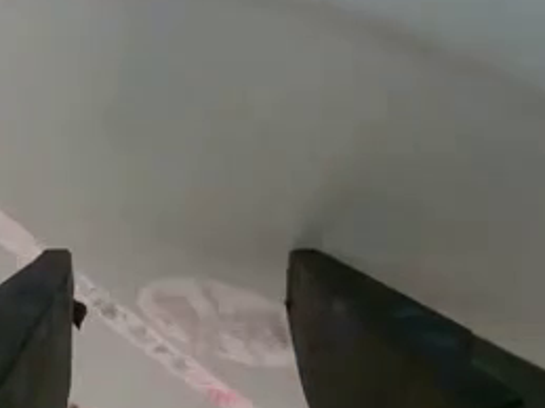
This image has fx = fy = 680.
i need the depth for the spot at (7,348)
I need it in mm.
Approximately 68 mm.
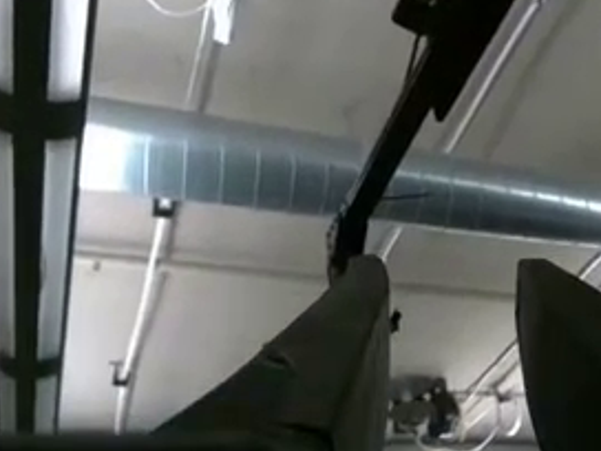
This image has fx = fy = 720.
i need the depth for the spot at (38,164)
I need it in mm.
Approximately 1626 mm.
